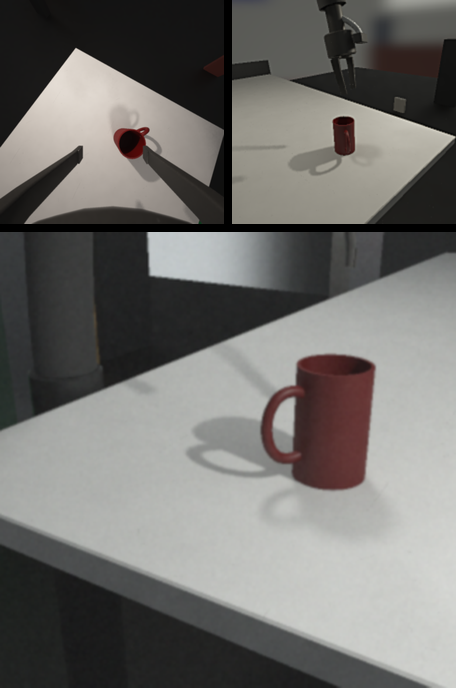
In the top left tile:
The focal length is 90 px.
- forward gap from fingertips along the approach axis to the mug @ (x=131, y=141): 0.171 m
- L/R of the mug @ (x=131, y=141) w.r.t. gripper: right
